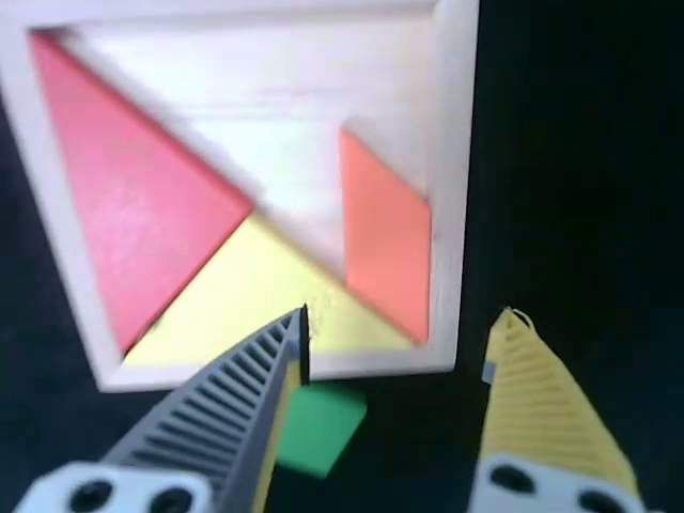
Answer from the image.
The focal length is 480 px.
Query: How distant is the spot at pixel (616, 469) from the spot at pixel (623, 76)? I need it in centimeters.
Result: Around 11.0 centimeters
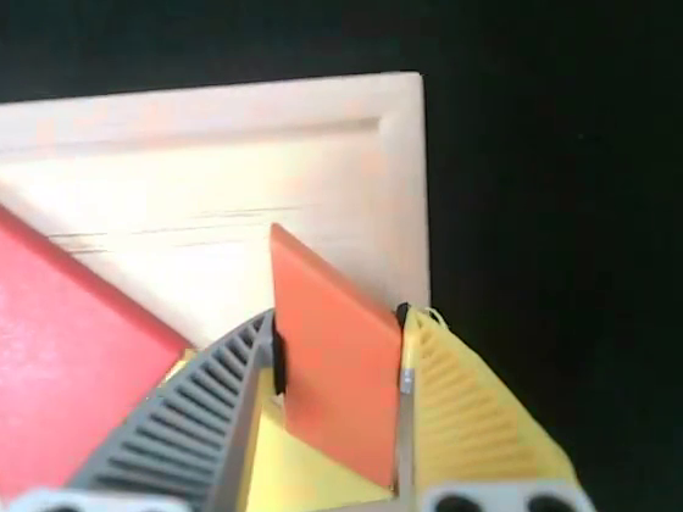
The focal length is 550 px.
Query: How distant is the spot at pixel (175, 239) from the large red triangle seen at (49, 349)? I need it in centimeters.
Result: Around 3.8 centimeters
